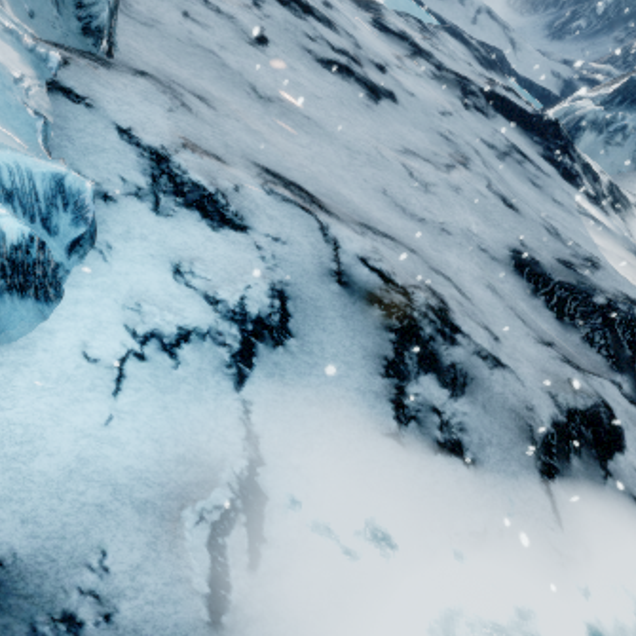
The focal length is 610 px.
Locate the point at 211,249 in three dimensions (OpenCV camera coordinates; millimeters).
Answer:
(-951, -573, 5770)

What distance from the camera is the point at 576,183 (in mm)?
19780

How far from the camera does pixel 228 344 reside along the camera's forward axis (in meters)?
5.06

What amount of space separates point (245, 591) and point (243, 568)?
15cm

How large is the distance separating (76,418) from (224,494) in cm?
104

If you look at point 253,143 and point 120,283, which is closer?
point 120,283

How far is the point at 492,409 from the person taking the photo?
6.52m

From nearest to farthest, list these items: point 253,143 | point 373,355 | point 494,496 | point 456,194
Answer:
point 494,496, point 373,355, point 253,143, point 456,194

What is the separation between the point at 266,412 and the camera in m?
4.82

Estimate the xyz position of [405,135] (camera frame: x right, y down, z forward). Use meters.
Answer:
(1.88, -3.71, 13.61)

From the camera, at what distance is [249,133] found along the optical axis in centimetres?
861

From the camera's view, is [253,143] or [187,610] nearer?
[187,610]

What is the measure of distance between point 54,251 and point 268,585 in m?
2.86

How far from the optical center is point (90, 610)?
2826mm

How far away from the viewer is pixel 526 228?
1265cm

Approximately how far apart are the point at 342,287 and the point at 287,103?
16.3ft

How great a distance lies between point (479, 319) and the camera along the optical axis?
7.90 meters

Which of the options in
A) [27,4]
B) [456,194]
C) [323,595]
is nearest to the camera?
[323,595]

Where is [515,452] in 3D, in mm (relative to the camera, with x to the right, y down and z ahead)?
(2115, 1447, 6239)

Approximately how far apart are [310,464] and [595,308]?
7.69m

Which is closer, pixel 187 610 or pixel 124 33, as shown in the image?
pixel 187 610

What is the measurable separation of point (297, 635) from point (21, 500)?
1.76 metres

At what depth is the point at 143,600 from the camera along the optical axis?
304 centimetres
